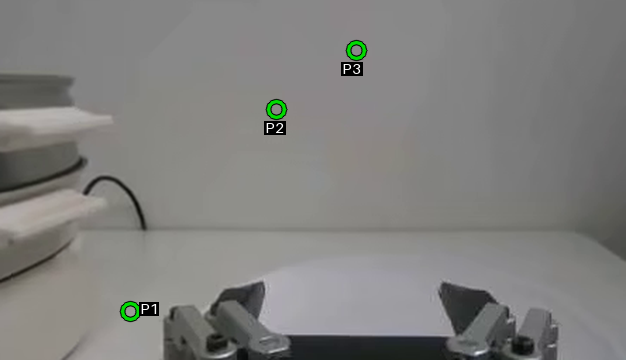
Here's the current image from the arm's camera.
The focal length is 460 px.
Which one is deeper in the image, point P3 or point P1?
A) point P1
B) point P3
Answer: B)
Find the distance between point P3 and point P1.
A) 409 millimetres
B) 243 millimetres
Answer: A)
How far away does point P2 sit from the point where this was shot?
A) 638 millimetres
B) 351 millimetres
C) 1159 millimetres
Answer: A)
